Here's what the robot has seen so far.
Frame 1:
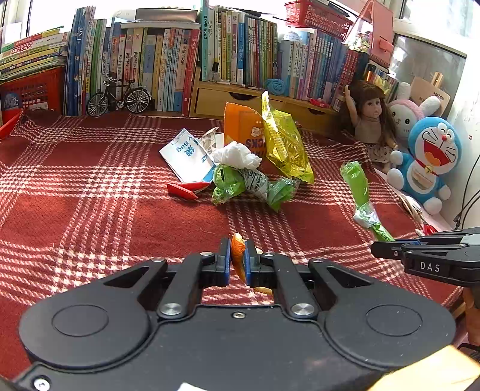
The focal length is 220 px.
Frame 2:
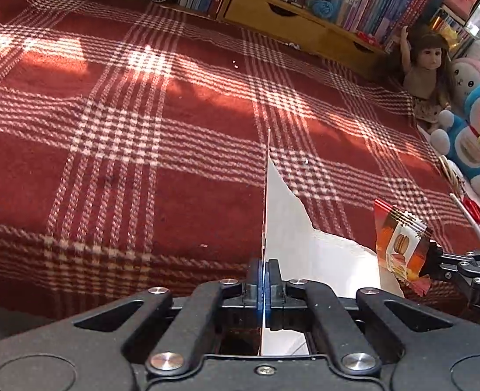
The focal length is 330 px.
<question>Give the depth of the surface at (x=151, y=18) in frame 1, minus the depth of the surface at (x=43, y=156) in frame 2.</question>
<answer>0.162 metres</answer>
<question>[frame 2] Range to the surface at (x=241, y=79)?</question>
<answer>0.479 metres</answer>
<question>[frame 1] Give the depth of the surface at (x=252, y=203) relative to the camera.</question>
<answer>0.321 metres</answer>
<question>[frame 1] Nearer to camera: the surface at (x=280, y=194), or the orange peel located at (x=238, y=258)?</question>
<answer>The orange peel located at (x=238, y=258)</answer>
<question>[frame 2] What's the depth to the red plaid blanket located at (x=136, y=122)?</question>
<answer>0.330 metres</answer>
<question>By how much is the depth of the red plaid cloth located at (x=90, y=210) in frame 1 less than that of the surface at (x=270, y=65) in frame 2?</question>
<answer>0.328 metres</answer>
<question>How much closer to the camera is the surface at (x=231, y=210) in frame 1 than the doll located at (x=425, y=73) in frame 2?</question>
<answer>0.371 metres</answer>
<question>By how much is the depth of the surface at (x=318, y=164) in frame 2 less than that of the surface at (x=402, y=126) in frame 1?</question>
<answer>0.132 metres</answer>
